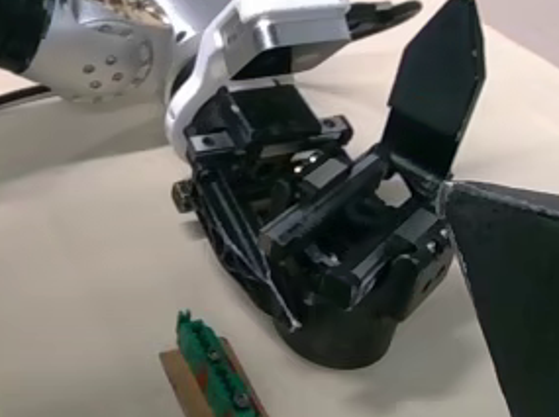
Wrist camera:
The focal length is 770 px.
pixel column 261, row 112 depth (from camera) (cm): 32
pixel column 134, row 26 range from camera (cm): 35
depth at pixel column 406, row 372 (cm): 30
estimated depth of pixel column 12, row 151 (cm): 37
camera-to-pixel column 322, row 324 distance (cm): 28
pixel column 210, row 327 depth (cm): 29
